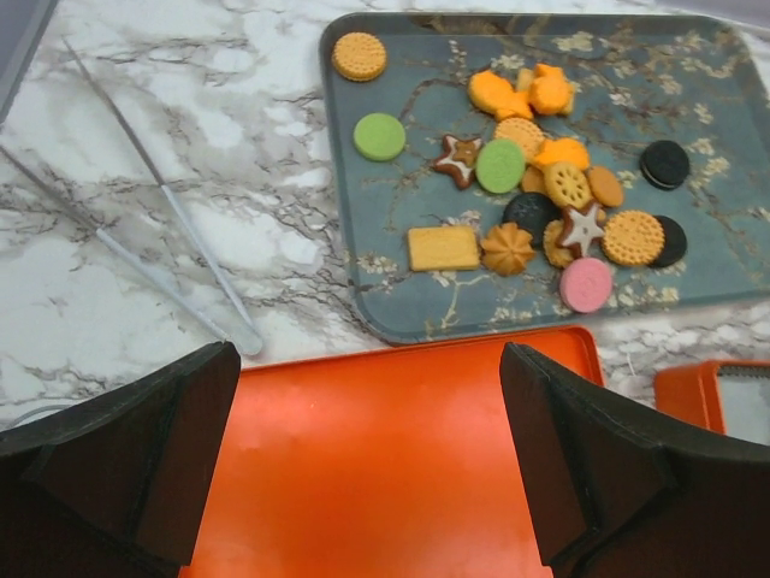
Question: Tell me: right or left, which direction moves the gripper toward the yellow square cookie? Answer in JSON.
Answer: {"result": "right"}

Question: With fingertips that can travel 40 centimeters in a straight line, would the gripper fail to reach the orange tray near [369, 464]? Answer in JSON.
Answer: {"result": false}

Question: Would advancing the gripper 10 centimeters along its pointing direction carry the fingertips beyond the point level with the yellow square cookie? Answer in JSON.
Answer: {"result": false}

